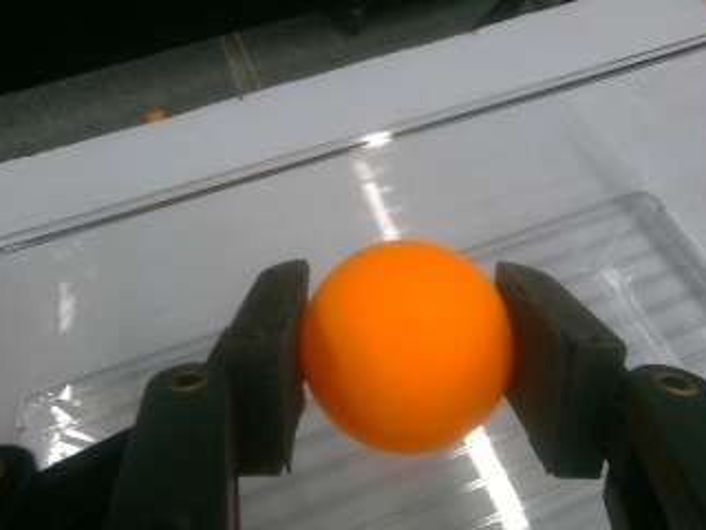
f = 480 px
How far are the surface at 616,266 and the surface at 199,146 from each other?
18.1 centimetres
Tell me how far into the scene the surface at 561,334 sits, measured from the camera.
7.1 centimetres
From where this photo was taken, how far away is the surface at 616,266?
17.9 centimetres
